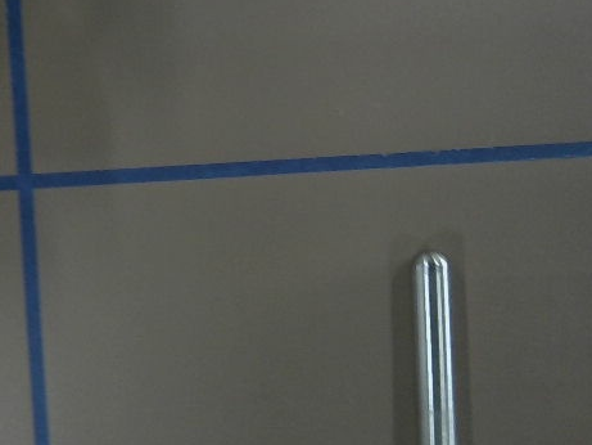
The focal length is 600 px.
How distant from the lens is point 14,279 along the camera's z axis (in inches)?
15.14

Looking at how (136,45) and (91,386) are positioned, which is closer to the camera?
(136,45)

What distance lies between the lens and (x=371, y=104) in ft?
1.248

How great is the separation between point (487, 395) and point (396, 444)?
0.223 feet

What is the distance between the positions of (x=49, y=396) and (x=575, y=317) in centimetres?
34.9

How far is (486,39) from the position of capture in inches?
14.91

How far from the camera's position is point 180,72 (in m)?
0.374

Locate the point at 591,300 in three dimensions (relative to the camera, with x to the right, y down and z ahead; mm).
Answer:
(191, 50, 400)

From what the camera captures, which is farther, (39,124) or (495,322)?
(495,322)

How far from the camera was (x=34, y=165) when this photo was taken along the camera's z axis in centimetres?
37.7

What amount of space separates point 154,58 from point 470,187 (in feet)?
0.715

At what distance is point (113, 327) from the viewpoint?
0.391 meters

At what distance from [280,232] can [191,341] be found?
9.3 cm

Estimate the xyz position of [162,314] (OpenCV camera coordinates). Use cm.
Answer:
(-8.7, 6.0, 39.1)

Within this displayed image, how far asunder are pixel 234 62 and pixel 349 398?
0.231m

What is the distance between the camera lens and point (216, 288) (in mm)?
390

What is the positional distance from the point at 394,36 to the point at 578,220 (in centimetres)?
16.7

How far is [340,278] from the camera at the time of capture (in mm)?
392

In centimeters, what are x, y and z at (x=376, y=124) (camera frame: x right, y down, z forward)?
(5.2, -6.3, 38.2)

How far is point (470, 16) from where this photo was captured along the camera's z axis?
0.377 m
